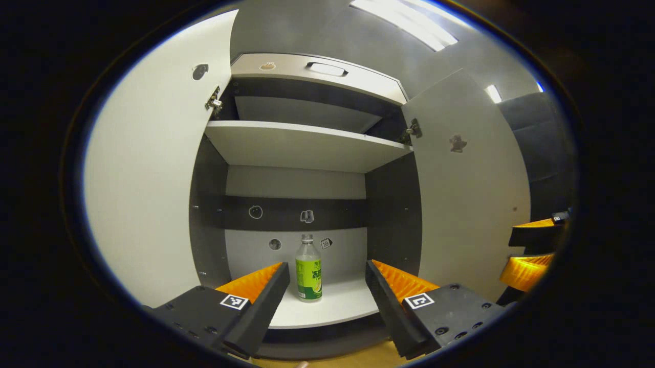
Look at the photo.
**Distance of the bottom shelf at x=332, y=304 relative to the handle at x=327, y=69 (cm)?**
71.2 centimeters.

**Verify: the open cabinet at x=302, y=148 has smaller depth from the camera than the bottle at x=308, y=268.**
Nope.

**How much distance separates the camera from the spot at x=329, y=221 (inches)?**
21.3 inches.

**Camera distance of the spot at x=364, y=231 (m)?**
0.579 meters.

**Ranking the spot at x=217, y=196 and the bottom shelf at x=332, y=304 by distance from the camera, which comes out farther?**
The spot at x=217, y=196.

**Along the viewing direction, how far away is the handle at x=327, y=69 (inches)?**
13.2 inches.

